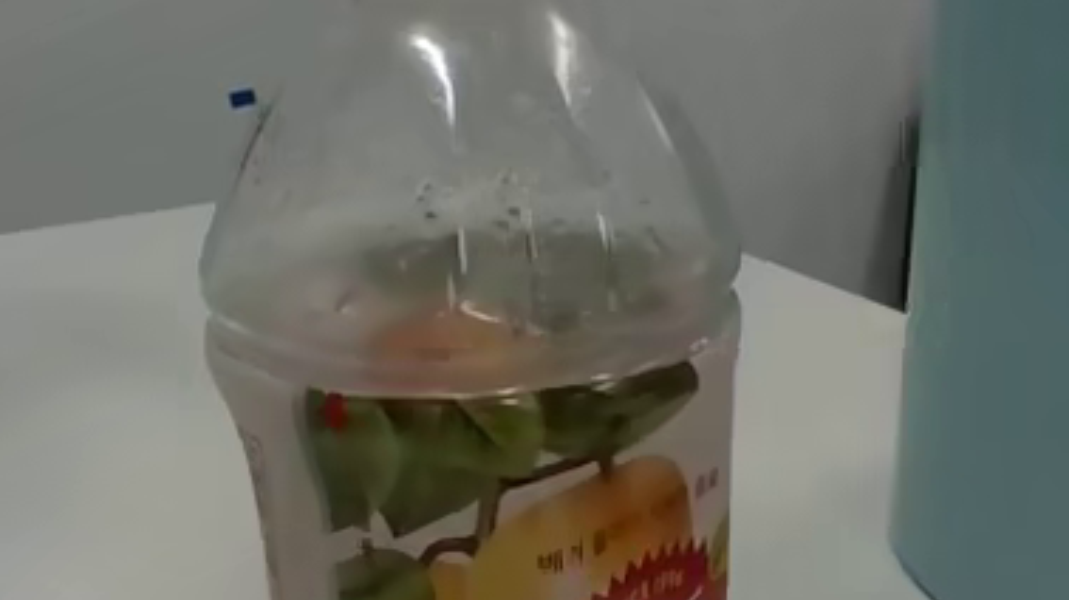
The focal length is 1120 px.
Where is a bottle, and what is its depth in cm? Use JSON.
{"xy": [496, 575], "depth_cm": 12.2}
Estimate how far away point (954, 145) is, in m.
0.281
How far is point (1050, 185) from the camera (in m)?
0.252
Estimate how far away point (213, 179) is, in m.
1.309
